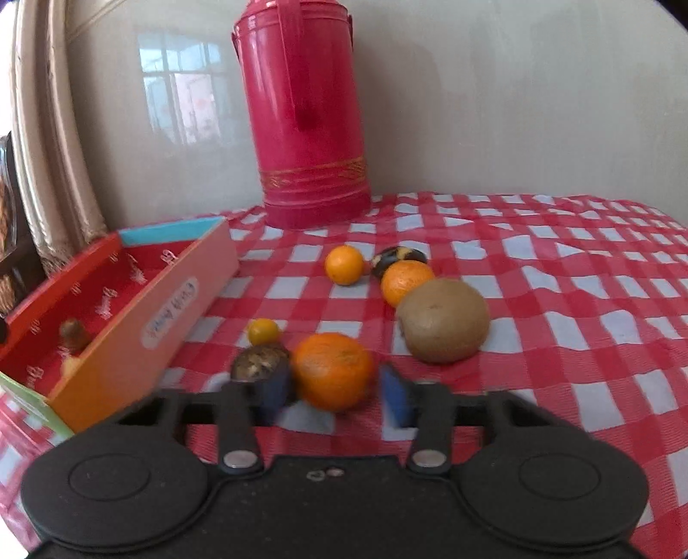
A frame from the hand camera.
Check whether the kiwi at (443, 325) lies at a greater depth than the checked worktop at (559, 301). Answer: no
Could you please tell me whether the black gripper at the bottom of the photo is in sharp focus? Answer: No, the gripper looks blurry.
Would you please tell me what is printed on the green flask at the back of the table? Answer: The flask is pinkish red, not green.
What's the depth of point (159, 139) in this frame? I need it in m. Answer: 0.513m
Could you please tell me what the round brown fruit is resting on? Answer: The checkered tablecloth
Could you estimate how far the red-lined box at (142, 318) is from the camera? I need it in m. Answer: 0.183m
